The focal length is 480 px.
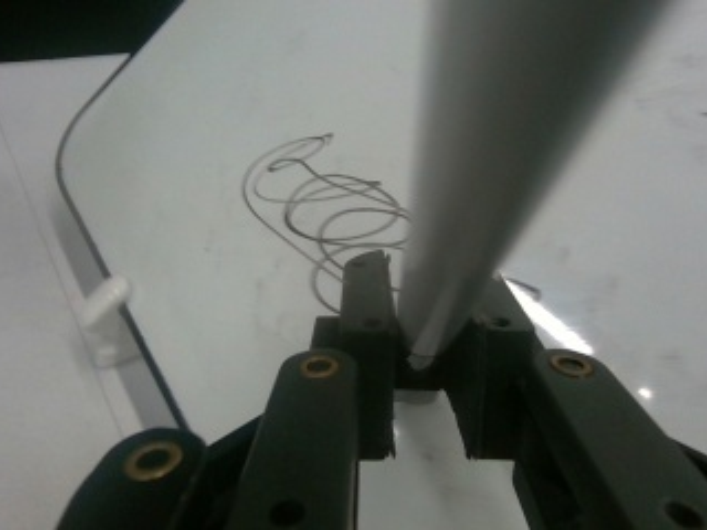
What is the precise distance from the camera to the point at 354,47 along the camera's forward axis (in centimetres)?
17.0

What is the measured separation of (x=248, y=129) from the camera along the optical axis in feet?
0.593

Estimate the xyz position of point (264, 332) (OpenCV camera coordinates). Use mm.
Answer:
(-27, 20, 145)

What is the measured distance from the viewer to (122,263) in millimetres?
186

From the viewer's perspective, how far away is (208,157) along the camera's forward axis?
18.5 centimetres

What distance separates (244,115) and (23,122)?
22.3 centimetres

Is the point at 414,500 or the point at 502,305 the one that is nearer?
the point at 502,305

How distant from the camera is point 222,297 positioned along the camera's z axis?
15.7 cm

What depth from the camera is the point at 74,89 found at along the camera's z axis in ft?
1.184

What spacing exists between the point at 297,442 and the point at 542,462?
0.036m

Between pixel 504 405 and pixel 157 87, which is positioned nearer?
pixel 504 405

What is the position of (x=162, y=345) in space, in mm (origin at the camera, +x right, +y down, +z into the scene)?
(-63, 27, 162)

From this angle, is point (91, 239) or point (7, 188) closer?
point (91, 239)

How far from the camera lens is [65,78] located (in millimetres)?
372

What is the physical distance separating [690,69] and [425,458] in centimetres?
11.5

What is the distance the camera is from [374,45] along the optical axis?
166mm

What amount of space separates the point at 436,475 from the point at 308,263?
7.0 centimetres
